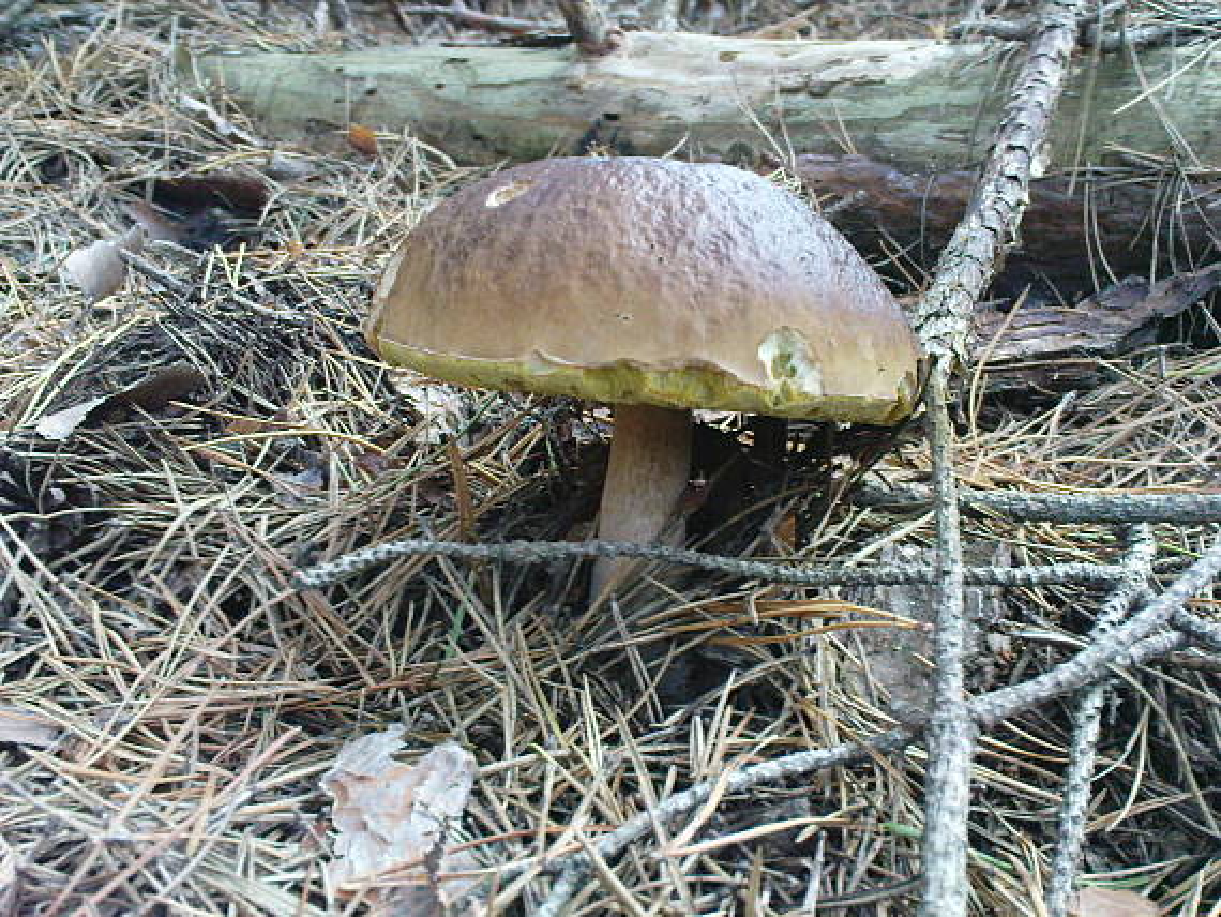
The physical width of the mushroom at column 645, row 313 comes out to 0.128 m.
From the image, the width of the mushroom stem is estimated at 0.022 m.
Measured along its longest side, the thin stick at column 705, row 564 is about 0.210 m.
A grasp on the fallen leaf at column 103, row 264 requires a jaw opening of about 0.021 m.
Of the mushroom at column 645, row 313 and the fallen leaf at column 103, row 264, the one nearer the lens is the mushroom.
